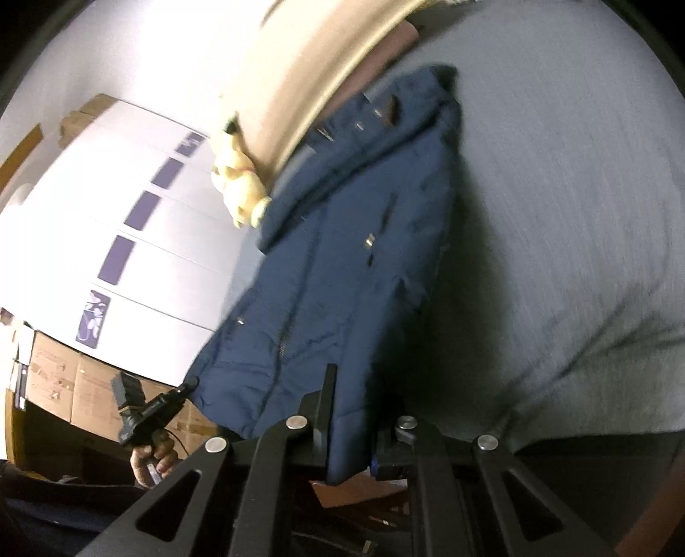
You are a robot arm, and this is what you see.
### Find out if pixel <188, 217> is farther than 0.7 meters from the camera
yes

### What's the length of the vector from pixel <155, 414> to pixel <149, 271>? In m, please.
1.38

### Has pixel <149, 271> got more than 3 meters of space between it and the camera?
no

### How far from the camera would you say pixel <163, 211> is? In m, please.
1.41

### Is pixel <159, 330> at less than 3 meters from the camera?
yes

### Is distance camera to pixel <155, 414> smaller than 0.7 meters?
yes

### I'd like the distance from the camera to pixel <429, 327>. In m, please.
0.20

### Estimate how far from the lens pixel <452, 429> is. In m, please.
0.15

